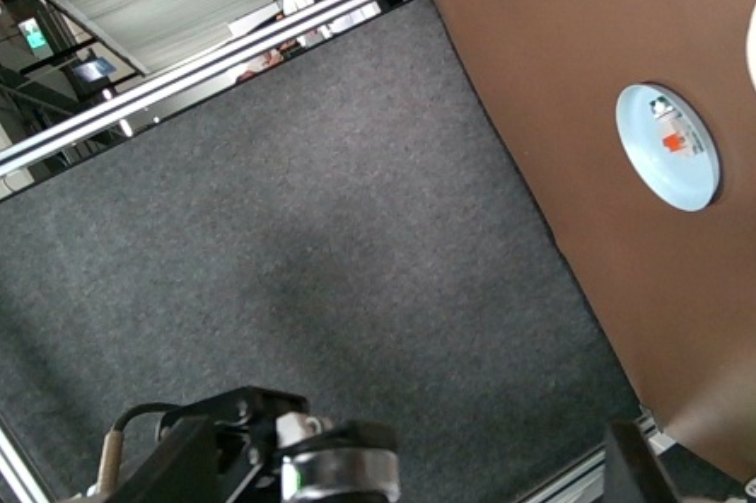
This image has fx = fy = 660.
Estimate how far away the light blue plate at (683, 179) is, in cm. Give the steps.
Real span ≈ 18.0 cm
Edge pixels: (634, 85), (703, 207)
Span in the image = √((703 − 634)² + (207 − 85)²) = 140 px
Distance from the camera = focal length × real span ÷ span in the image = 660 × 18.0 ÷ 140 = 84.9 cm
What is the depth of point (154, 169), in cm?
137.3
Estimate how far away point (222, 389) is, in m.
1.420
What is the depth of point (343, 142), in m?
1.443
